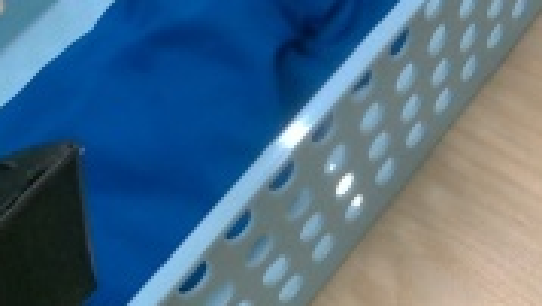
The spot at [307, 49] or the spot at [283, 252], which one's closer?
The spot at [283, 252]
Find the distance between the blue cloth located at [216, 62] and the camera.
22cm
Depth to the spot at [389, 83], please.
17cm
What distance is the spot at [395, 246] from the camera at?
21cm
